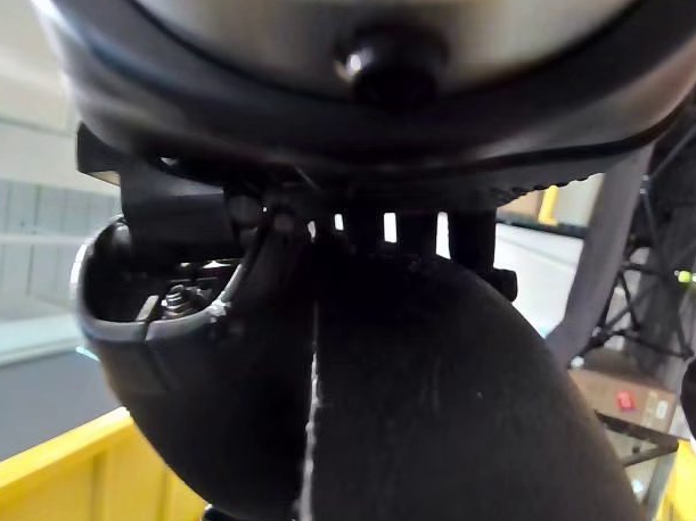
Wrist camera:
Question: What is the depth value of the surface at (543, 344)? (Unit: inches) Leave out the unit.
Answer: 3.0

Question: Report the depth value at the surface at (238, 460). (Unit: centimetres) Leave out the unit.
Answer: 6.8

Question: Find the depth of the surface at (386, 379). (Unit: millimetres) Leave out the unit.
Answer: 60

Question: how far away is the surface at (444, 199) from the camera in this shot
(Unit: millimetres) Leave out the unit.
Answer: 72

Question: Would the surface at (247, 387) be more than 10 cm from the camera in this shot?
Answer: No

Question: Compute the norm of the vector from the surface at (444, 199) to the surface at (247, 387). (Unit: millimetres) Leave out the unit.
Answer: 54

